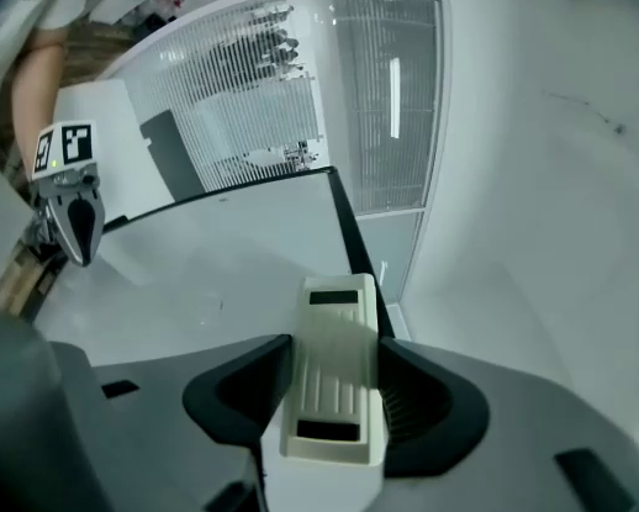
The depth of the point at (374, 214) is 1.21 m.
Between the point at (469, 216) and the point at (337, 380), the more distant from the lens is the point at (469, 216).
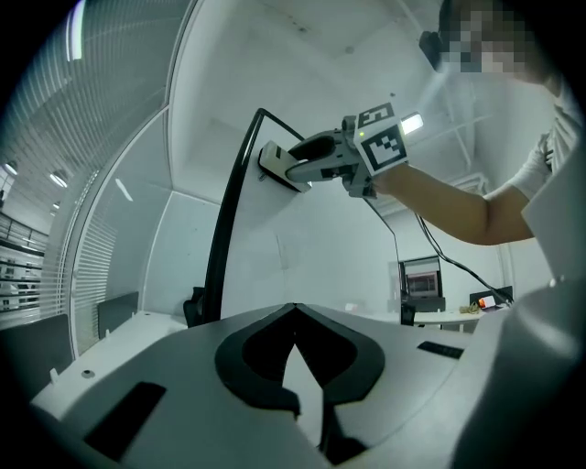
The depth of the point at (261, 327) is 0.07 m.
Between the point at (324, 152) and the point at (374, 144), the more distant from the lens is the point at (324, 152).
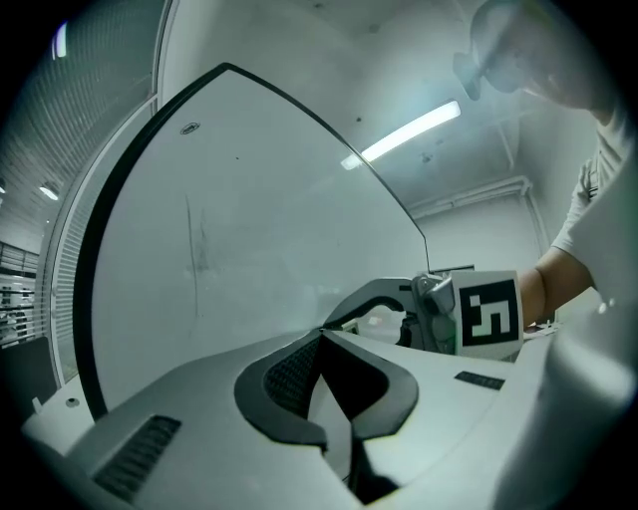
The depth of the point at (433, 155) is 1.44 m.
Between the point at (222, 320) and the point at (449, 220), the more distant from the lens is the point at (449, 220).
